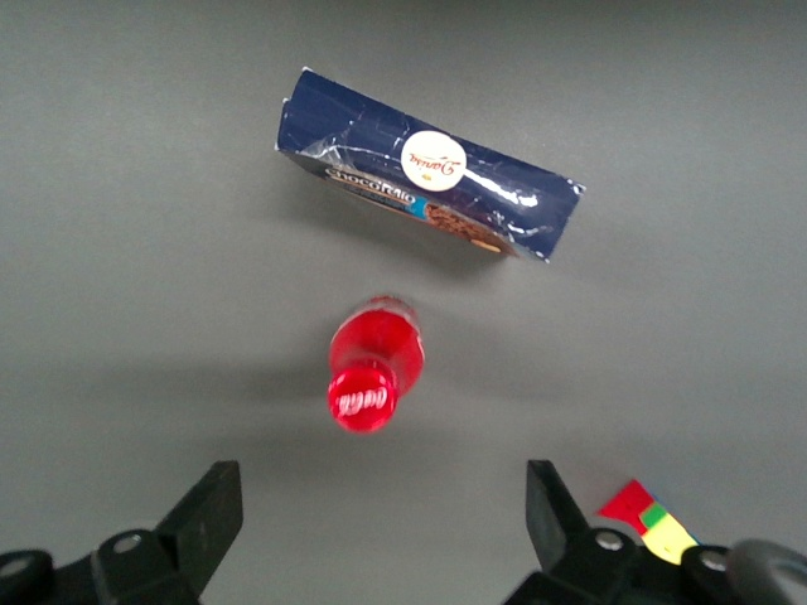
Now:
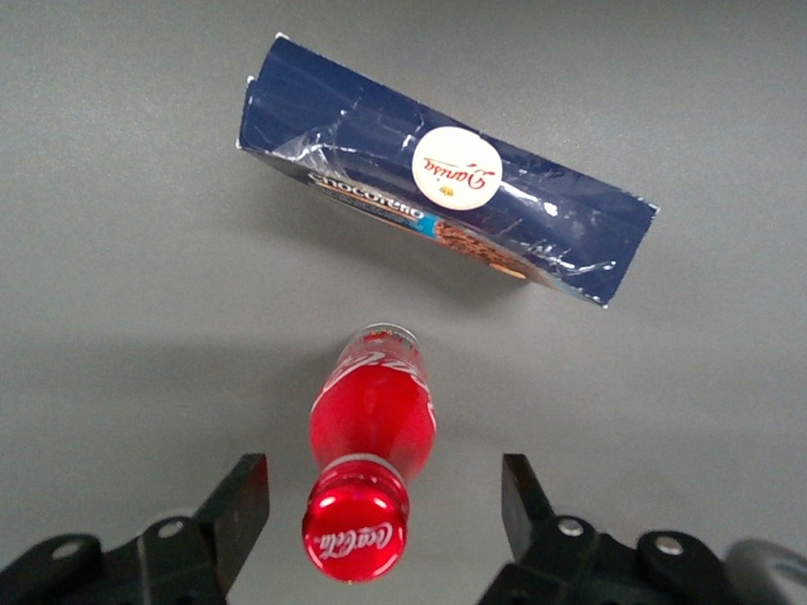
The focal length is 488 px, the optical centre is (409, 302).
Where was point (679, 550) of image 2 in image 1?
on the gripper
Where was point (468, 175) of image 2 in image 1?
[441, 165]
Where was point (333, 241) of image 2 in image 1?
[345, 225]
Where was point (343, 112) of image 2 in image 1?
[351, 122]
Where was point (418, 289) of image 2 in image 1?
[414, 263]
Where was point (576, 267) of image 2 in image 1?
[524, 231]
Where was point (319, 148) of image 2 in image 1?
[335, 148]
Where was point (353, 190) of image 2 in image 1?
[360, 181]
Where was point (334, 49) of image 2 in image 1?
[344, 71]
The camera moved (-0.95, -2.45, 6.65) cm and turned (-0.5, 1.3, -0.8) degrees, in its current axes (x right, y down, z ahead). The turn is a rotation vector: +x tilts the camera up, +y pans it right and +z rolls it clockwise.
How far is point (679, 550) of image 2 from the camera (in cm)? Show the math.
In image 1: it moves with the camera, so can't triangulate
Depth by eye ≈ 8.9 cm
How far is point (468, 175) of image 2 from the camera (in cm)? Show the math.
In image 1: (441, 165)
Lens distortion: small
Without the rotation = (441, 165) rotated by (0.5, -1.3, 0.8) degrees = (432, 161)
Parallax in x = 432 - 468 = -36 px
Pixels from centre = 432 - 409 = 23 px
Depth = (focal length * move right - pixels from centre * move ahead) / parallax = (488 * (-0.95) - 23 * 6.65) / (-36) = (-463.6 - 152.95) / (-36) = -616.55 / (-36) = 17.1 cm
